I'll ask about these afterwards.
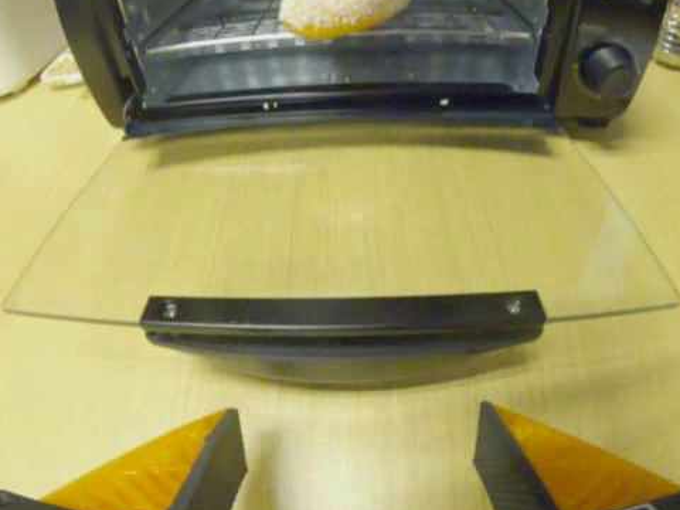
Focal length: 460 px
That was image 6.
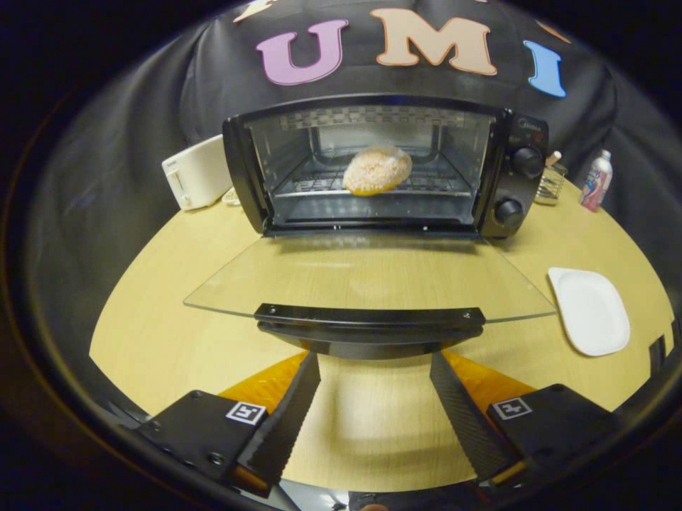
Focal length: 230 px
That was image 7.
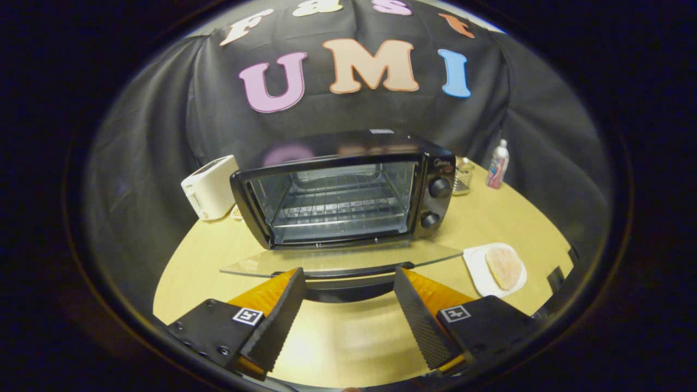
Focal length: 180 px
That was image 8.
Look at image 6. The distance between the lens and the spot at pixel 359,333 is 0.149 m.
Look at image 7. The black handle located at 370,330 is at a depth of 0.121 m.
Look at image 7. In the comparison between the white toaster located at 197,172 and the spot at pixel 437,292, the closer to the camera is the spot at pixel 437,292.
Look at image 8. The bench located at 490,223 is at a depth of 0.331 m.
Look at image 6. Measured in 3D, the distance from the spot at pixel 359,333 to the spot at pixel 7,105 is 0.474 m.
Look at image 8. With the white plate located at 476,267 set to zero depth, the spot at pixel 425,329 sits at -0.172 m.
